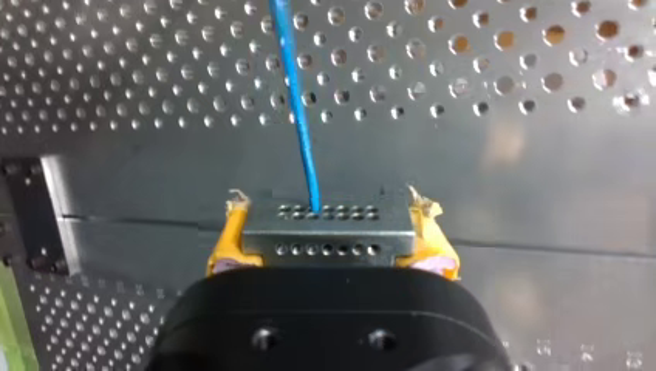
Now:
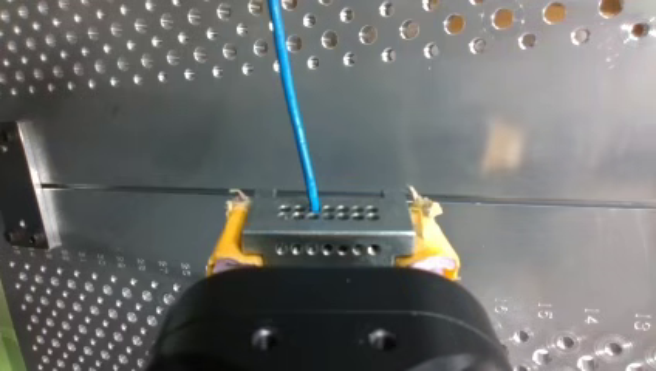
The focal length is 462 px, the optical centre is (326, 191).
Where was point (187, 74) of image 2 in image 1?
[207, 121]
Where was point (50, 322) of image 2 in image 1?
[69, 343]
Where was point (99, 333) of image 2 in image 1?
[118, 354]
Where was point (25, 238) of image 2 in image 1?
[46, 265]
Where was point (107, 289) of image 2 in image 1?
[126, 315]
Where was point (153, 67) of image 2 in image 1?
[174, 113]
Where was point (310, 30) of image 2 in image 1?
[323, 86]
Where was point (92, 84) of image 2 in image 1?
[113, 125]
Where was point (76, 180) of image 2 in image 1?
[97, 212]
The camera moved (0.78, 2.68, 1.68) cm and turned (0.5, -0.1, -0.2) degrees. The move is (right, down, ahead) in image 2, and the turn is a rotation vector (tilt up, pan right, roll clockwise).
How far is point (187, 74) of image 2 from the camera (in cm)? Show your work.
In image 1: (207, 121)
Lens distortion: small
With the camera's turn undone = (207, 121) rotated by (-0.5, 0.1, 0.2) degrees = (208, 125)
Parallax in y = 125 - 74 = 51 px
Pixels from centre = 125 - 191 = -66 px
Depth = (focal length * move down - pixels from centre * move ahead) / parallax = (462 * 2.68 - (-66) * 1.68) / 51 = (1238.16 - (-110.88)) / 51 = 1349.04 / 51 = 26.5 cm
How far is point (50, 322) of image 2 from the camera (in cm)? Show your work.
In image 1: (69, 343)
Lens distortion: small
With the camera's turn undone = (69, 343) rotated by (-0.5, 0.1, 0.2) degrees = (69, 346)
Parallax in y = 346 - 322 = 24 px
Pixels from centre = 346 - 191 = 155 px
Depth = (focal length * move down - pixels from centre * move ahead) / parallax = (462 * 2.68 - 155 * 1.68) / 24 = (1238.16 - 260.4) / 24 = 977.76 / 24 = 40.7 cm
